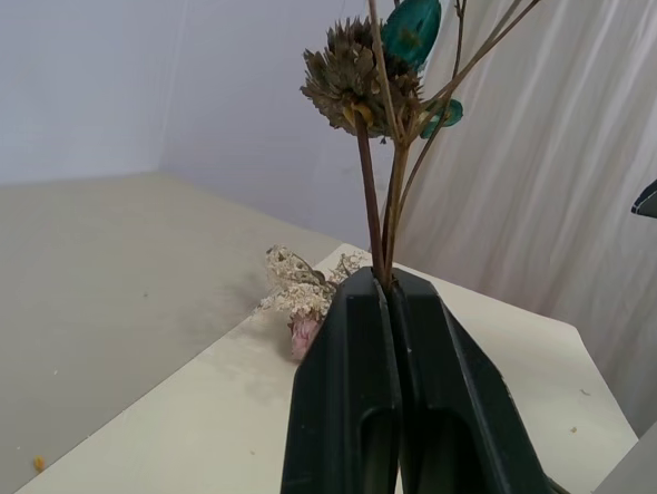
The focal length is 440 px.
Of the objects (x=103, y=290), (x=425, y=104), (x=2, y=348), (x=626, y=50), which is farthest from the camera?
(x=626, y=50)

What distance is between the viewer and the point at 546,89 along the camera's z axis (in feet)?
4.409

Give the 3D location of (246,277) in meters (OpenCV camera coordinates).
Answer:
(-0.094, 0.035, 0.512)

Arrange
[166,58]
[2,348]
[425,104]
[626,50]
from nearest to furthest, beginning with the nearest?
[425,104]
[2,348]
[166,58]
[626,50]

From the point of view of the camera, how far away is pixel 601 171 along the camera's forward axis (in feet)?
4.349

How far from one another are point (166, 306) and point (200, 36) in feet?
1.992

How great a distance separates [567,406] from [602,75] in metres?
1.226

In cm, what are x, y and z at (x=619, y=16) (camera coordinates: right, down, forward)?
(84.1, -66.8, 125.2)

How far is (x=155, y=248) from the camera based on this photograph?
0.523 m

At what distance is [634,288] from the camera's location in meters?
1.326

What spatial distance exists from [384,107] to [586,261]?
150.0 cm

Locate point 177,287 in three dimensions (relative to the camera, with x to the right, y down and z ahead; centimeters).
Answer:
(-15.3, 4.1, 45.1)

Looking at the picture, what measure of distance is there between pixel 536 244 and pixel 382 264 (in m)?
1.476

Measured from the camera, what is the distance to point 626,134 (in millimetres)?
1292

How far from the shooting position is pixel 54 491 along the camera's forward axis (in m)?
0.222

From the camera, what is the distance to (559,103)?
1.338 meters

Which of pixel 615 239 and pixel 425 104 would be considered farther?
pixel 615 239

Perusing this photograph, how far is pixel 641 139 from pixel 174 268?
139.7 cm

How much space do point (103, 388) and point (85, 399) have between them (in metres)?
0.014

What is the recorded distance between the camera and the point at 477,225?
4.806ft

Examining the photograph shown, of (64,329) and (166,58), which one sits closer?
(64,329)

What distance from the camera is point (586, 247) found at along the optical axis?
1.362m

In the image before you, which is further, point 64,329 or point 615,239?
point 615,239
